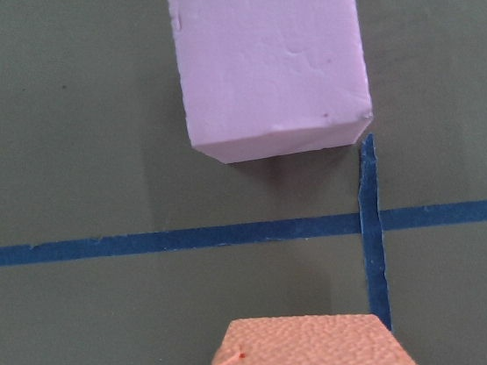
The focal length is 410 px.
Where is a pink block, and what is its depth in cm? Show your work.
Location: (272, 63)
Edge pixels: (181, 80), (361, 53)
Span in the image = sqrt((361 - 181)**2 + (80 - 53)**2) = 182 px
Actual span ~ 6.1 cm
Depth = focal length * actual span / span in the image = 410 * 6.1 / 182 = 13.7 cm
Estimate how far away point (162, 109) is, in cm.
19.8
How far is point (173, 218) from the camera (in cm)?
19.7
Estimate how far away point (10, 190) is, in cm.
20.2
